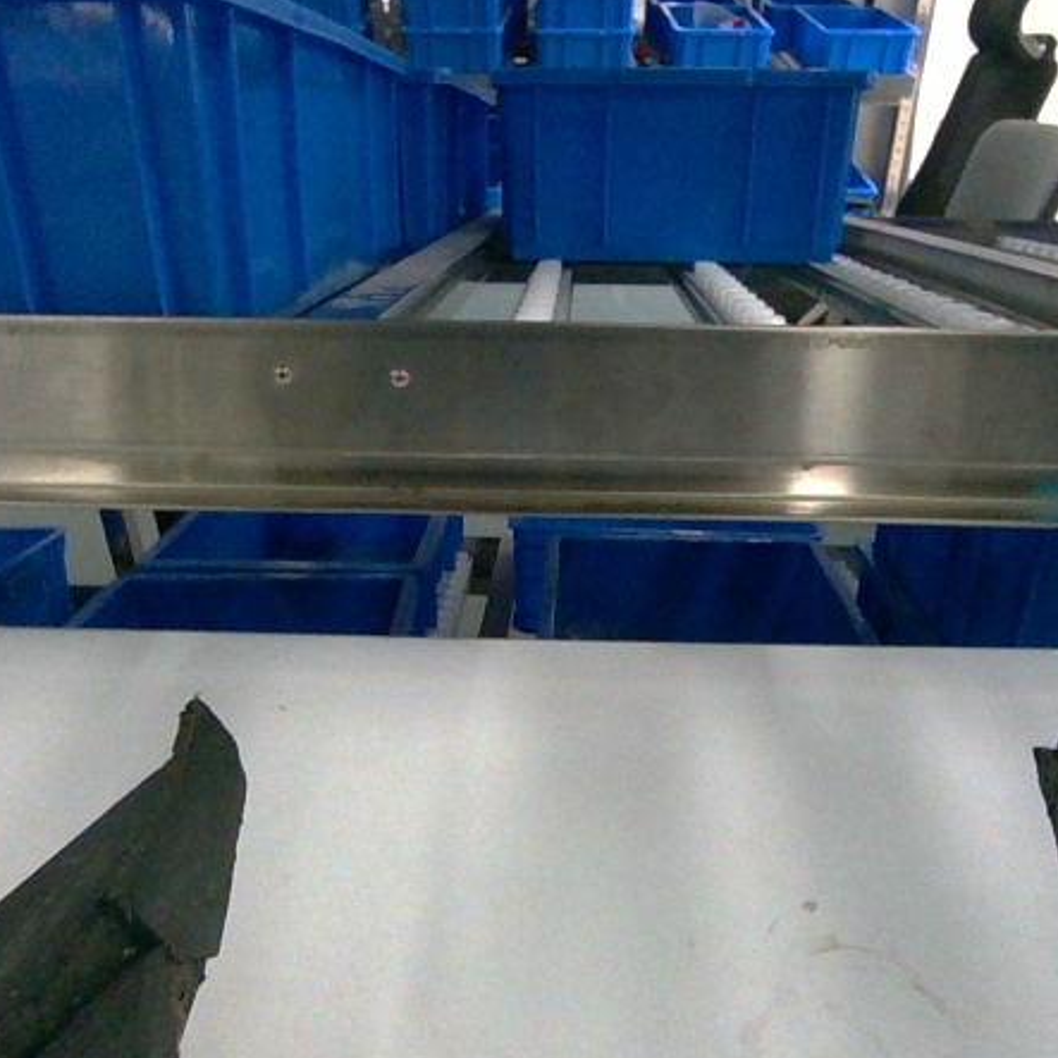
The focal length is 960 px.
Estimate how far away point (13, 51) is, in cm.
41.8
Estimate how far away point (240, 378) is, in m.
0.461
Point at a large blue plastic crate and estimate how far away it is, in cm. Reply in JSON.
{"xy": [603, 142], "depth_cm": 88.9}
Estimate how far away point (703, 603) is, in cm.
127.3
